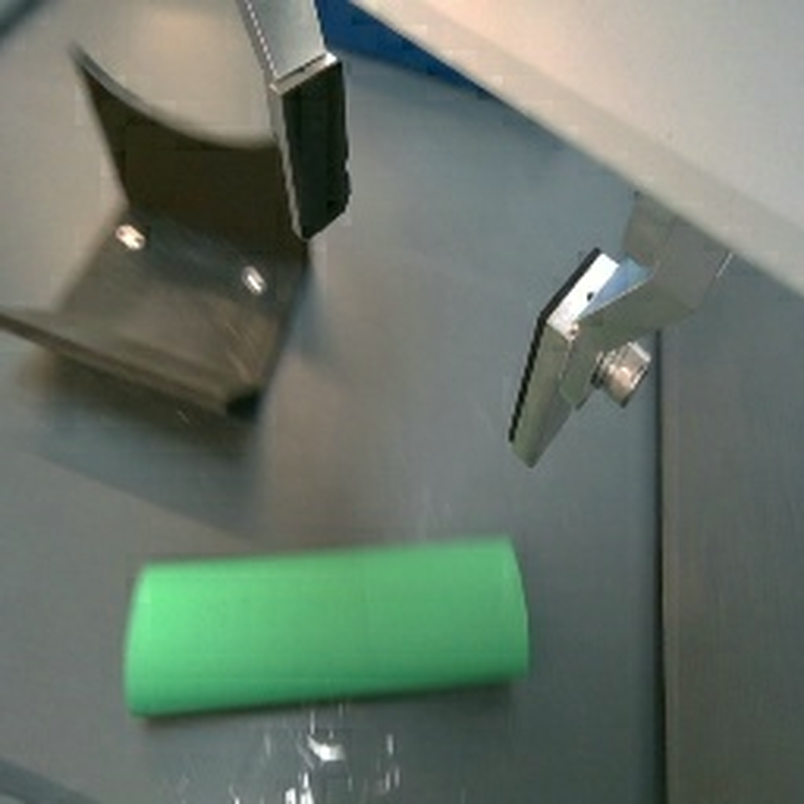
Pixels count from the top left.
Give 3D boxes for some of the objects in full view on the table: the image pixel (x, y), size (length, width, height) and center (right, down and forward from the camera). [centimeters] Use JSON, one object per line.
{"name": "green cylinder", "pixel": [372, 620], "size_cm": [14.9, 4.1, 3.0], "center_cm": [-2.7, 6.9, 19.7]}

